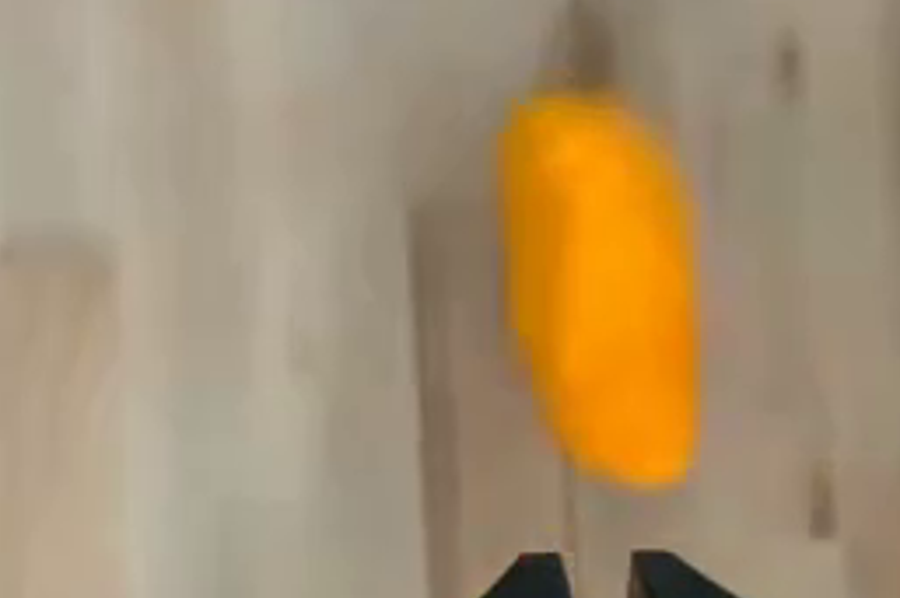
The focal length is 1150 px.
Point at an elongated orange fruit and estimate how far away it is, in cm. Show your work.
Location: (600, 264)
Edge pixels: (594, 94), (607, 475)
Size in the image = sqrt((607 - 594)^2 + (475 - 94)^2) = 381 px
Actual size ≈ 10.9 cm
Distance = focal length * actual size / size in the image = 1150 * 10.9 / 381 = 32.9 cm
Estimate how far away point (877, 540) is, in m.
0.37
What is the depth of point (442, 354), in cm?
35.2
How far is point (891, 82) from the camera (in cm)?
37.8
